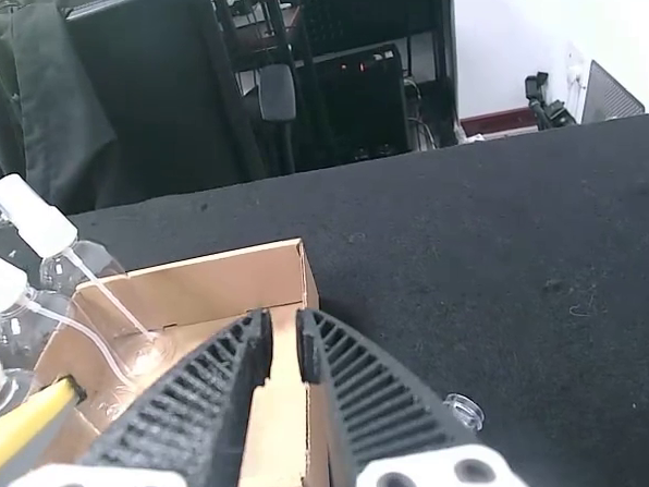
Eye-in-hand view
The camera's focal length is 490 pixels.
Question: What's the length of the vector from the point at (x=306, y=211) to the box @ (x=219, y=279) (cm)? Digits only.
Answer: 10.7

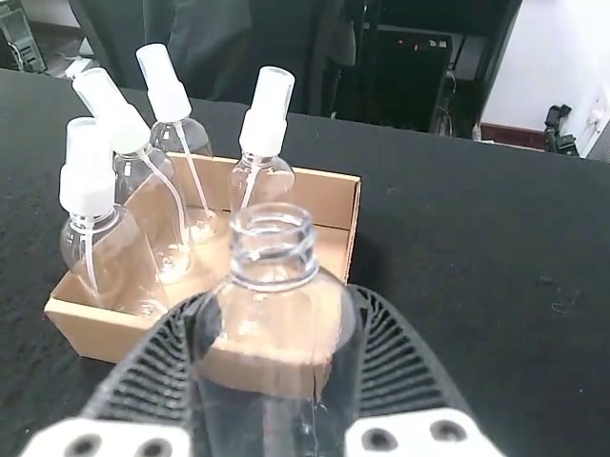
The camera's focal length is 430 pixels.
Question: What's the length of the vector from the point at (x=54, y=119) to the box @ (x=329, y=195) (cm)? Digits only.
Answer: 30.3

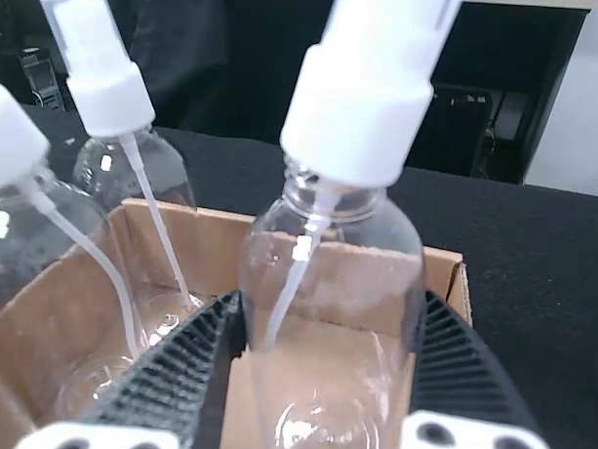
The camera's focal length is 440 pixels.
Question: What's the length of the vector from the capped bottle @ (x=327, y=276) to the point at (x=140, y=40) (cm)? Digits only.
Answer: 42.1

